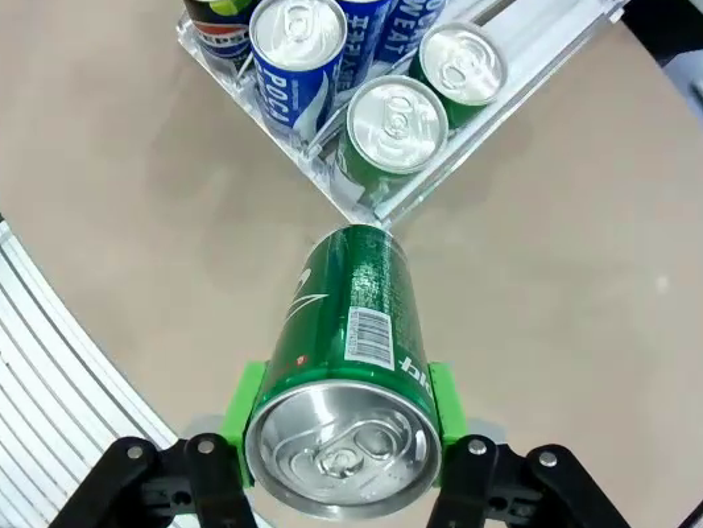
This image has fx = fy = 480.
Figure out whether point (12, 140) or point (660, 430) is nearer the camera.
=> point (12, 140)
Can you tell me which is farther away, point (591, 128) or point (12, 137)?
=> point (591, 128)
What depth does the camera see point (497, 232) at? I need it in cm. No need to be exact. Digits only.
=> 38
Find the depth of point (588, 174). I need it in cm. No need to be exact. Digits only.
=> 40
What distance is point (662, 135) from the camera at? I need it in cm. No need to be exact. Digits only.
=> 41
